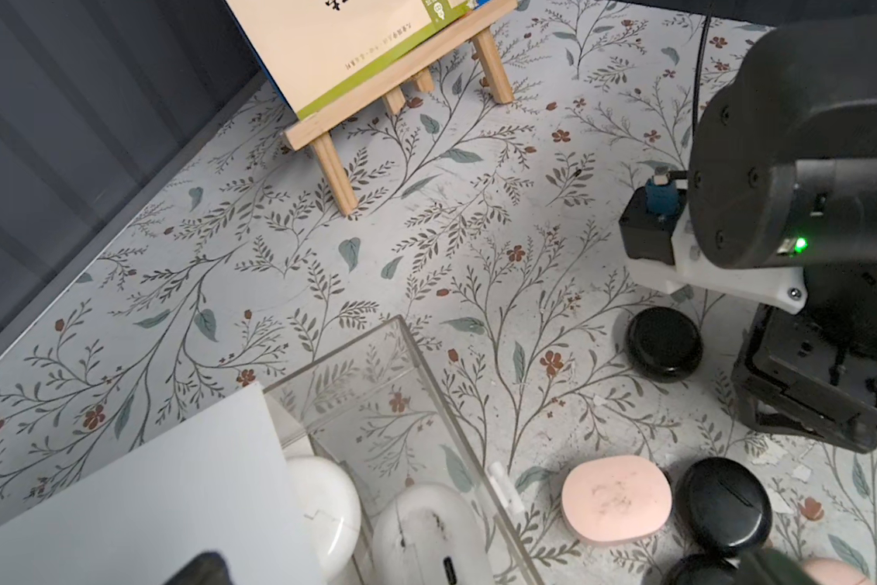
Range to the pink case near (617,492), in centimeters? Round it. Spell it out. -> Twenty-eight centimetres.
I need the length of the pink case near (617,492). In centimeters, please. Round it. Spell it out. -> Six centimetres.
